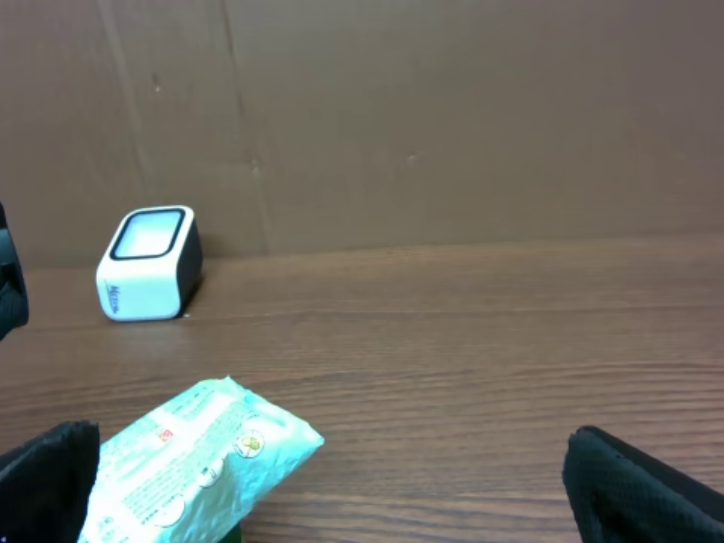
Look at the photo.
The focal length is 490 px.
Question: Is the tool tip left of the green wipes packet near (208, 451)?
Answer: nope

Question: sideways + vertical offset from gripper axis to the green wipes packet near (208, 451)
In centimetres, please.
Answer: 5.0 centimetres to the left, 7.7 centimetres down

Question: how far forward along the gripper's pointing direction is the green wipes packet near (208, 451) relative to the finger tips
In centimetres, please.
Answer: 7.6 centimetres

